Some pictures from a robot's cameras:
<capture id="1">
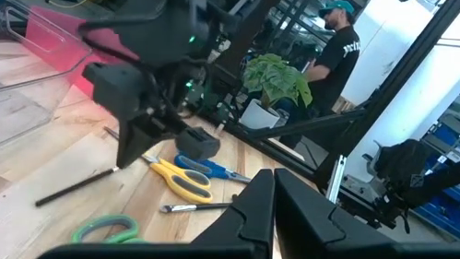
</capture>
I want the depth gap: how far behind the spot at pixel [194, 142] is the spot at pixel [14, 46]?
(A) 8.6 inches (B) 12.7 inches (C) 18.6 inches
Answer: A
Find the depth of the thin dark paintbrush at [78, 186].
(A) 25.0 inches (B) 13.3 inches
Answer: B
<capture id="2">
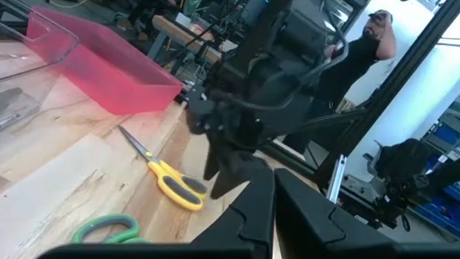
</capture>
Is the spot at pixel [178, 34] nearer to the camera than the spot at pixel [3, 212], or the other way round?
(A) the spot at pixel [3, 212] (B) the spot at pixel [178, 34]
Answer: A
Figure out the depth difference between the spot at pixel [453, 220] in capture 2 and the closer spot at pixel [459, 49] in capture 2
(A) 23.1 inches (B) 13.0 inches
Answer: A
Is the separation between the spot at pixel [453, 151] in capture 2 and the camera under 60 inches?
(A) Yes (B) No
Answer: B
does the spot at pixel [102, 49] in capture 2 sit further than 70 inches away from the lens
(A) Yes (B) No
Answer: B
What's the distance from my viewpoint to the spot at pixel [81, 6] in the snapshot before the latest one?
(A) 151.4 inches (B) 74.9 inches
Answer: A
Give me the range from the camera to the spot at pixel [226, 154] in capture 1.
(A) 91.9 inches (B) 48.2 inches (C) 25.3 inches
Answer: C
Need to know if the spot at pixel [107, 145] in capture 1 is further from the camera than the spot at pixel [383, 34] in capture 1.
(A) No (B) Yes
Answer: A
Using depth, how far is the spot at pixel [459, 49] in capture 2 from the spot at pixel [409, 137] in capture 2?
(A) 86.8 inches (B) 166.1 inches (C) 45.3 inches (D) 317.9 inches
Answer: C
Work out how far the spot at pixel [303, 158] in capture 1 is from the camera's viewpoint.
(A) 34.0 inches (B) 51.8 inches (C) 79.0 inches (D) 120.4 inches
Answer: A
